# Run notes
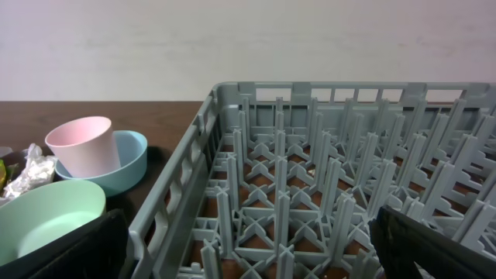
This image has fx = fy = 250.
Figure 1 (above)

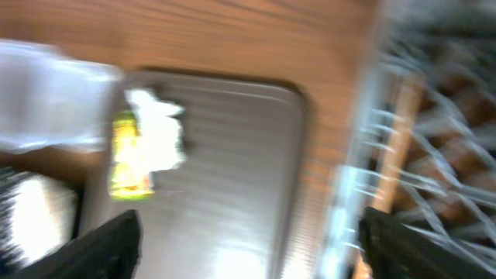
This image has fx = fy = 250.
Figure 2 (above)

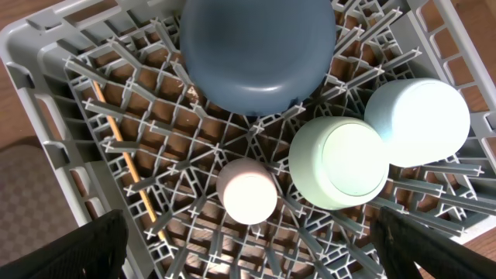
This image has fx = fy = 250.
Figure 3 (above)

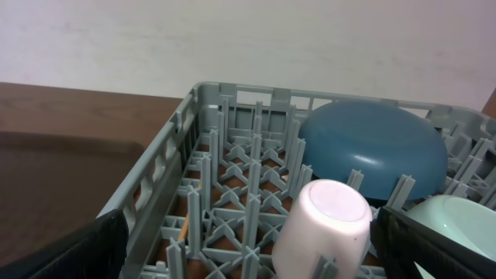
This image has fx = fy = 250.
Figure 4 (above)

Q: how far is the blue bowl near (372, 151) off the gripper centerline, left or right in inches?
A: 5.7 inches right.
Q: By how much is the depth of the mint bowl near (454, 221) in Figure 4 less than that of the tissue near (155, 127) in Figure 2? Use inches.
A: 6.3 inches.
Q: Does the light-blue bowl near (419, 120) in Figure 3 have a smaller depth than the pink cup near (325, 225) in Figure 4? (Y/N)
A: N.
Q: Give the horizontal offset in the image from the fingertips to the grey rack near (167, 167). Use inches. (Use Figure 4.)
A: 3.6 inches left.
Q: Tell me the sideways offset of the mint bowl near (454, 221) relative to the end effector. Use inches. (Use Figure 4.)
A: 6.2 inches right.
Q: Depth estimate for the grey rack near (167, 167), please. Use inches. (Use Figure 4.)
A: About 11.5 inches.
